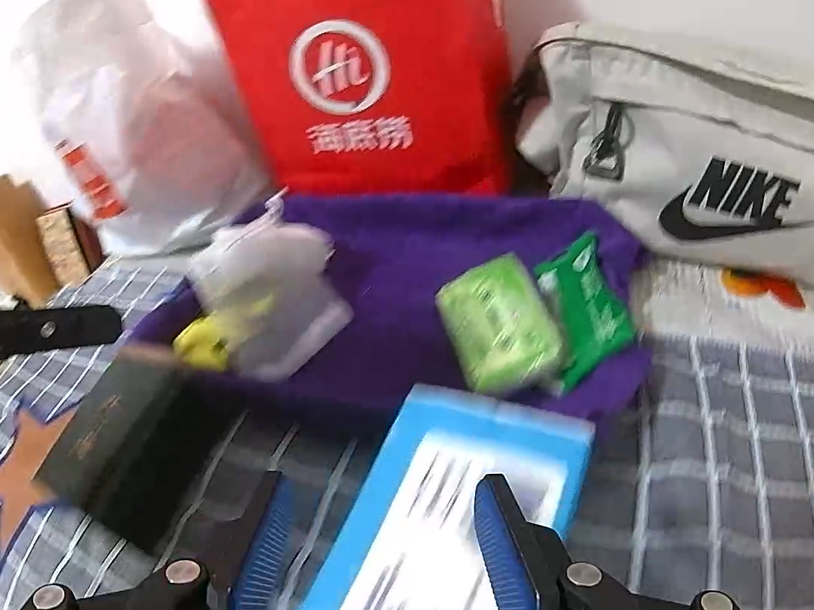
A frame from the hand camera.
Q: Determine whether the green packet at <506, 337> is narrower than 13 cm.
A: Yes.
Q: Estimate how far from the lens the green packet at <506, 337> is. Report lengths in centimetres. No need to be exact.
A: 26 cm.
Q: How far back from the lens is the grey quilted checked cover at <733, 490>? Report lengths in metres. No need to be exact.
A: 0.19 m.
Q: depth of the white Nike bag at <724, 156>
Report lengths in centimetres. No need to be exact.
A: 24 cm.
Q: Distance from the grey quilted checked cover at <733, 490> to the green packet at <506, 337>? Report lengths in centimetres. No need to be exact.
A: 16 cm.
